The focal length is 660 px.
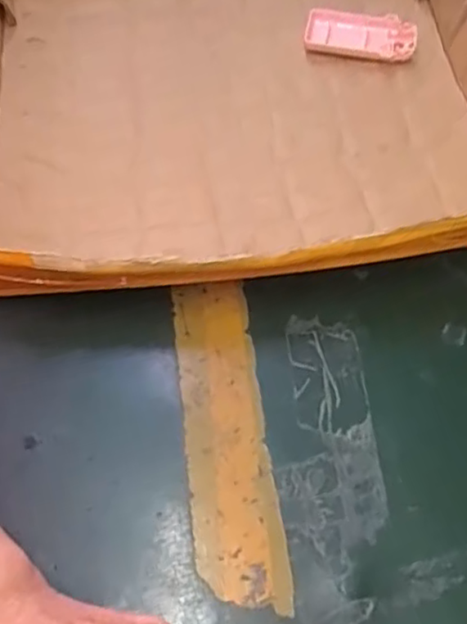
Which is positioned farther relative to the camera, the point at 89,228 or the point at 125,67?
the point at 125,67

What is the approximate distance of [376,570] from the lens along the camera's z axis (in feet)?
1.165

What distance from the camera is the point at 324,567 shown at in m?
0.356

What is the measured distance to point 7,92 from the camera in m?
0.523

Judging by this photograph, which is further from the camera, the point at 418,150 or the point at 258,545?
the point at 418,150

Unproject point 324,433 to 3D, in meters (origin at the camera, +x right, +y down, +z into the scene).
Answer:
(0.054, 0.072, 0.394)

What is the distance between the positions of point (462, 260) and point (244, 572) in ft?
0.831

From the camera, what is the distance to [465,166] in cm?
49.4

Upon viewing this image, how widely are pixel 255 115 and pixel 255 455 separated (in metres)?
0.274

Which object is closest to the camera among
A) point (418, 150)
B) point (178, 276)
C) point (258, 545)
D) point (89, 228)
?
point (258, 545)

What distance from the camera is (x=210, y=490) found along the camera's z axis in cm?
37.5

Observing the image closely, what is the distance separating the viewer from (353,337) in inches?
16.91

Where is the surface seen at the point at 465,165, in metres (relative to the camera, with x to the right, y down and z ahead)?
(0.176, -0.111, 0.494)

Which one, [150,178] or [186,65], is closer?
[150,178]

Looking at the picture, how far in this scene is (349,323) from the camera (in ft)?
1.425

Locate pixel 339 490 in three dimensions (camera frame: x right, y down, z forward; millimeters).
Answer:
(61, 101, 378)

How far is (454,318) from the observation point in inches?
17.14

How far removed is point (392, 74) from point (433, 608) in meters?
0.414

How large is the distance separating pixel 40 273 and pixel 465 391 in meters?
0.272

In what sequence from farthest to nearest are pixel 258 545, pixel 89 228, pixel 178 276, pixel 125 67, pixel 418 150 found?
pixel 125 67 → pixel 418 150 → pixel 89 228 → pixel 178 276 → pixel 258 545

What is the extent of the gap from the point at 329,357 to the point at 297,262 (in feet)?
0.215

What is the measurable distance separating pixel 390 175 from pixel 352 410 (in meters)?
0.194

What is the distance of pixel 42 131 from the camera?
511mm
